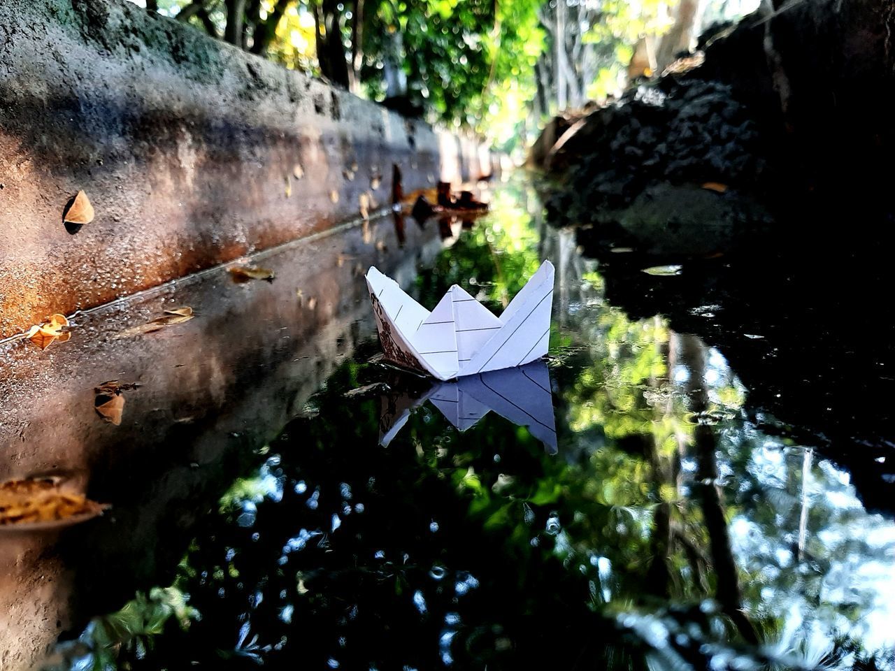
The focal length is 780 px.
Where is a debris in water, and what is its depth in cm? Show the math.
Location: (159, 322)
Opposite edges: (117, 337), (191, 312)
Span in the image = √((191 - 117)² + (337 - 312)²) = 78 px
True span ≈ 6.4 cm
Distance from the camera = focal length × true span / span in the image = 780 × 6.4 / 78 = 64.0 cm
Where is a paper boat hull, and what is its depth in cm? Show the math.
Location: (463, 328)
Opposite edges: (377, 328), (549, 328)
Span in the image = 549 - 377 = 172 px
True span ≈ 9.9 cm
Distance from the camera = focal length × true span / span in the image = 780 × 9.9 / 172 = 44.9 cm
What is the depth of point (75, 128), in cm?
65.0
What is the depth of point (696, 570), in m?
0.303
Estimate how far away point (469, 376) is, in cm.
45.6
